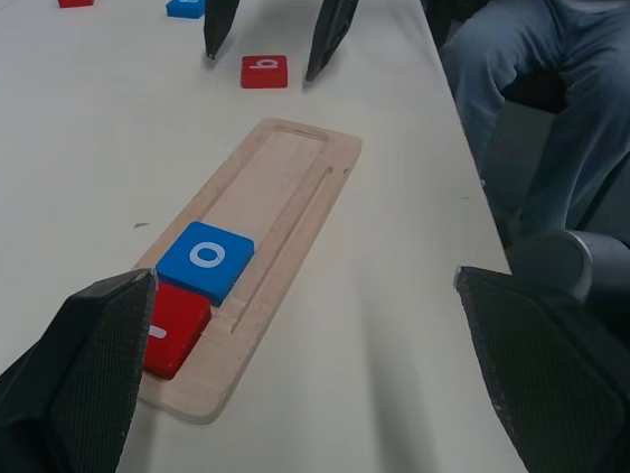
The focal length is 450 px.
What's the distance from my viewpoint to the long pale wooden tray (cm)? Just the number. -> 20.5
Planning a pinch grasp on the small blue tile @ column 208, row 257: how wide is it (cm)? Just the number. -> 2.8
